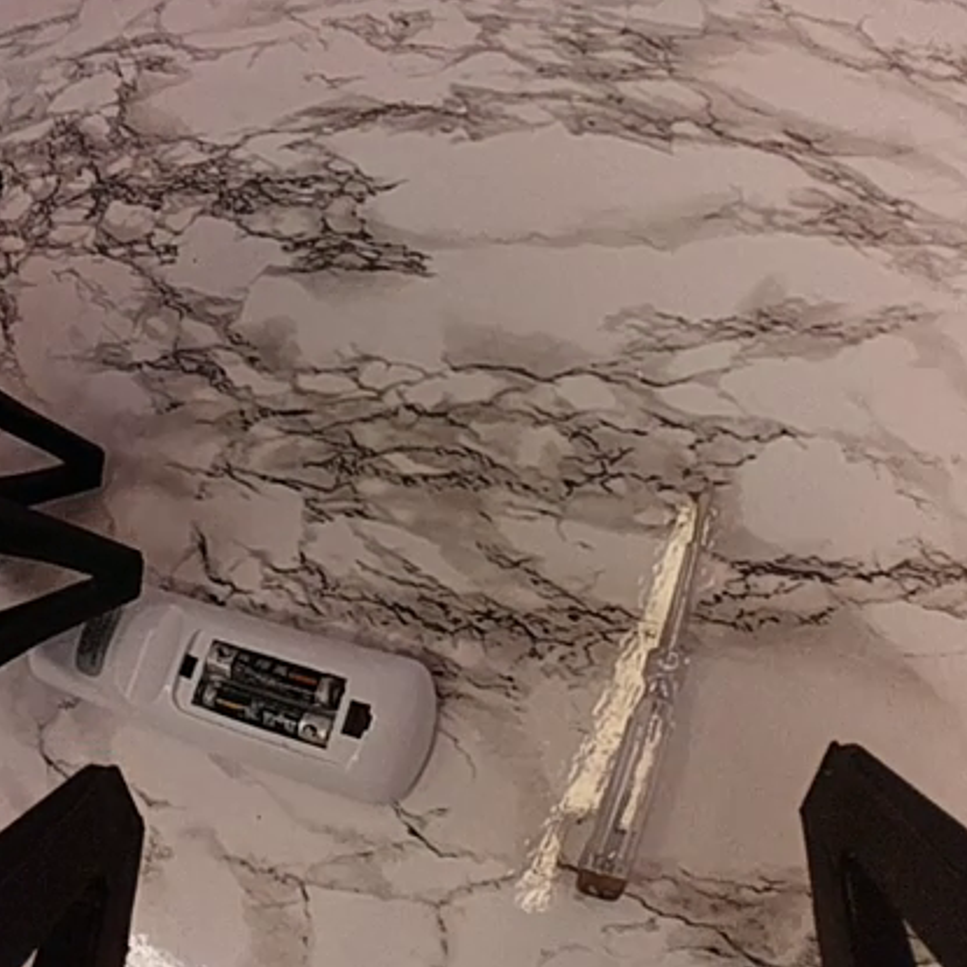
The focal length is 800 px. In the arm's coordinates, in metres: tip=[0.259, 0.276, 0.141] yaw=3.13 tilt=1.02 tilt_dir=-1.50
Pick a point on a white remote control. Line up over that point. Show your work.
White remote control: at (332, 716)
Where the gripper would land: (537, 834)
Gap right in the image ≈ -0.055 m
Gap up in the image ≈ 0.034 m
Image right, in the arm's axes = (cos(yaw), sin(yaw)) = (cos(3.13), sin(3.13)) = (-1.000, 0.012)
Image up, in the arm's axes = (-sin(yaw), cos(yaw)) = (-0.012, -1.000)
Move = gap right × image right + gap up × image up = -0.055 × (-1.000, 0.012) + 0.034 × (-0.012, -1.000) = (0.055, -0.035) m
Target = tip + move = (0.259, 0.276) + (0.055, -0.035) = (0.314, 0.241) m
Distance to move = √(0.055² + (-0.035)²) = 0.065 m
Already lined up (within 0.02 m)? 0.065 ≥ 0.02, so no
